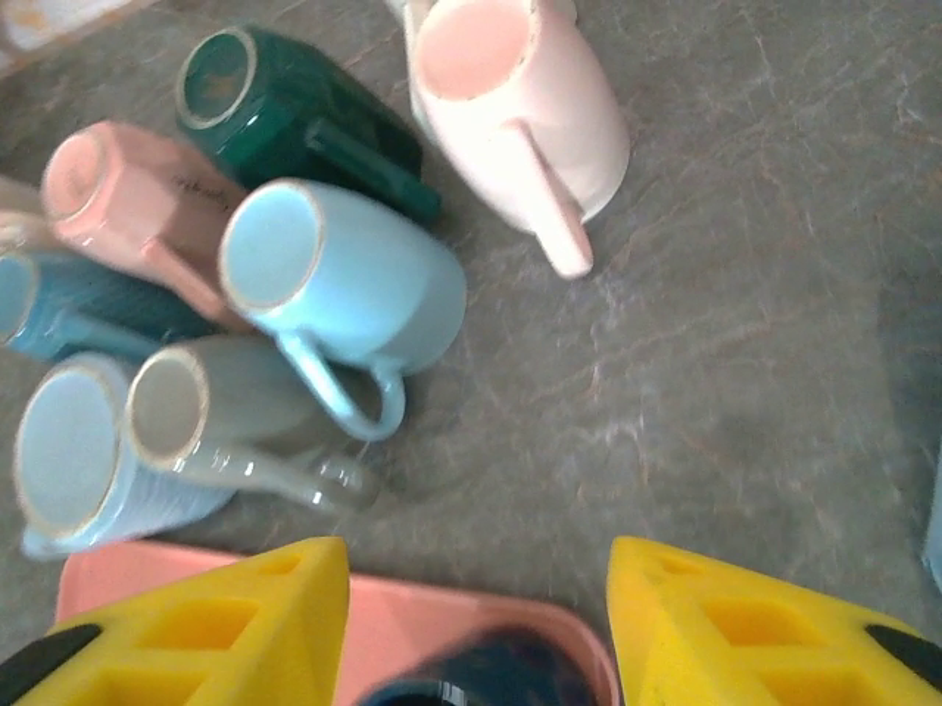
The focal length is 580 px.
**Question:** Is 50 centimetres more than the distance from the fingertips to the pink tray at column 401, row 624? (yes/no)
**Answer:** Yes

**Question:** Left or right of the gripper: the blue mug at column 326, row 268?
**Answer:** Going by the photo, left.

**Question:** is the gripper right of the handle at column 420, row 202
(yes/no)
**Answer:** Yes

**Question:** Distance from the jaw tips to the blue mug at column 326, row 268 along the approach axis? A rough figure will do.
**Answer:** The blue mug at column 326, row 268: 15 centimetres.

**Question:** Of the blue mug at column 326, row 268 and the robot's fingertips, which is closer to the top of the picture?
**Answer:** The blue mug at column 326, row 268 is closer to the top edge than the robot's fingertips.

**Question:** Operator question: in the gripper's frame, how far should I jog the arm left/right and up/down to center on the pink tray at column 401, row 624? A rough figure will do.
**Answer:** The gripper should go 4 centimetres to the left and 19 centimetres down.

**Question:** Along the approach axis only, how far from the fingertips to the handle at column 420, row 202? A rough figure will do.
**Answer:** About 22 centimetres.

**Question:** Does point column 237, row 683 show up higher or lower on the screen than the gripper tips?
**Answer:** Point column 237, row 683 is lower in the 2D image.

